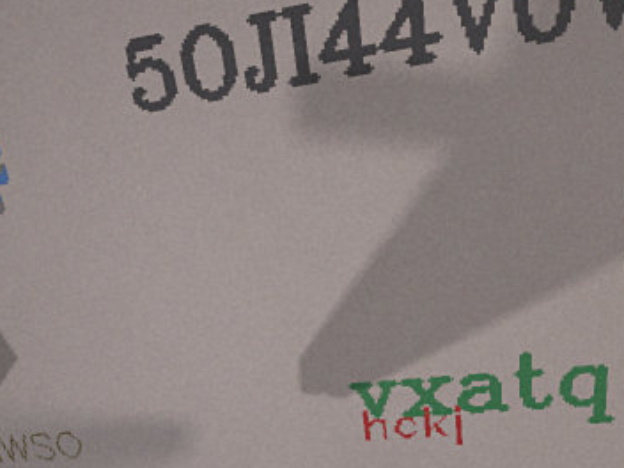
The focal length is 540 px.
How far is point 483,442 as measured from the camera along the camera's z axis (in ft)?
0.45

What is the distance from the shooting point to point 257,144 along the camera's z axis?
0.12 meters

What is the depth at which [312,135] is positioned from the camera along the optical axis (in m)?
0.12

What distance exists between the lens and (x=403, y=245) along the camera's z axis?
0.13 metres

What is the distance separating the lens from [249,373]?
0.14m

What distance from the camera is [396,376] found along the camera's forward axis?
13.4 centimetres

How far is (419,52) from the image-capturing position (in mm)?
118

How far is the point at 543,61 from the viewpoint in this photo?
0.384 feet
